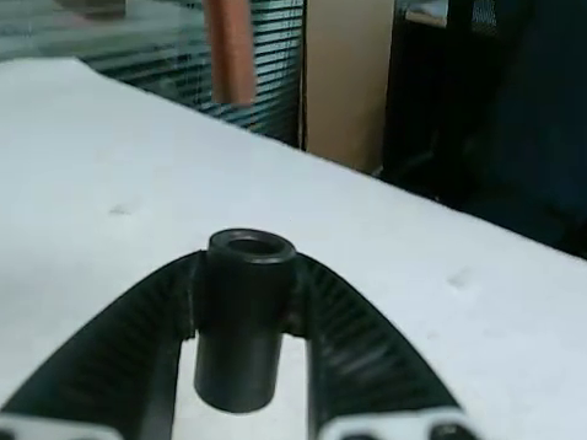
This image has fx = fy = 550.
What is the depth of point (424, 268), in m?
0.384
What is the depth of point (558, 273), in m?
0.396
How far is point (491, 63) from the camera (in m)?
0.546
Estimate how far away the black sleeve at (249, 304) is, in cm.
12.6
